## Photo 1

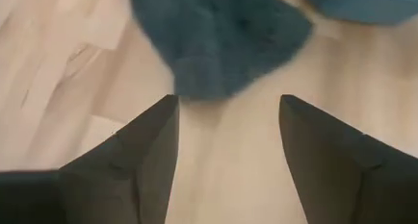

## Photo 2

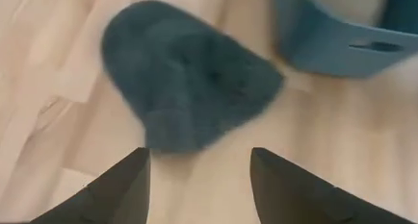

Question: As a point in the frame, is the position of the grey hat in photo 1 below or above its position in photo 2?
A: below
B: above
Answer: B: above

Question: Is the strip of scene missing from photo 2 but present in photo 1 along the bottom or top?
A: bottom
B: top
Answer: A: bottom

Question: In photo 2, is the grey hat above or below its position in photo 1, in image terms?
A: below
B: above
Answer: A: below

